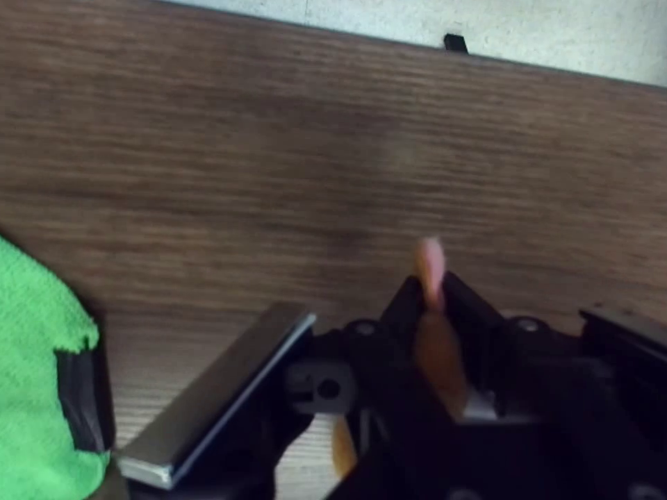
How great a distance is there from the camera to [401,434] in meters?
0.084

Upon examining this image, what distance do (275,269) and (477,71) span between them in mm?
108

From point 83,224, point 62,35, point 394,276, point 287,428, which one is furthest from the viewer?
point 394,276

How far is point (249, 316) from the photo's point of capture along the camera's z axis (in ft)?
0.697

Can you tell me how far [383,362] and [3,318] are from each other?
6.22 inches

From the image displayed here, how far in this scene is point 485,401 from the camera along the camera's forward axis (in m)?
0.128

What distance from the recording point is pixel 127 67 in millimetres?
172

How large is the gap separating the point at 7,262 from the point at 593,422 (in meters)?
0.191

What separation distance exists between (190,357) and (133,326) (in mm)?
27

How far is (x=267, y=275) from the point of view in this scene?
20.6 cm

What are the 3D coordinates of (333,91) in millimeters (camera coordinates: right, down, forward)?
(0, -57, 183)

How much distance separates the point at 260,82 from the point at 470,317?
4.24 inches

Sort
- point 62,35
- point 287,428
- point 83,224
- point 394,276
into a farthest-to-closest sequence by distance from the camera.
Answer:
point 394,276
point 83,224
point 62,35
point 287,428

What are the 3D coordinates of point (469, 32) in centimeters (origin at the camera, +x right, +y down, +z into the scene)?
(24.8, -39.7, 92.3)

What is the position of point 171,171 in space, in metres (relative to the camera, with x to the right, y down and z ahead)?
(-0.058, -0.028, 0.186)

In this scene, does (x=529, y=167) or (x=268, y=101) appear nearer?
(x=268, y=101)

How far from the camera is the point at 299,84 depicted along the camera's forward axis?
7.12 inches

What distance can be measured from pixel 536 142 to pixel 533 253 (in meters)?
0.048

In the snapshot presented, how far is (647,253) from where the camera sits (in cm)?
22.5

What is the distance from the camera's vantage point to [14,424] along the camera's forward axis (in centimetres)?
21.1

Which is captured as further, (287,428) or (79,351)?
(79,351)

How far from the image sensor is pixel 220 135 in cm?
18.4

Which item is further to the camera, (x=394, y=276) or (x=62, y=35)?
(x=394, y=276)
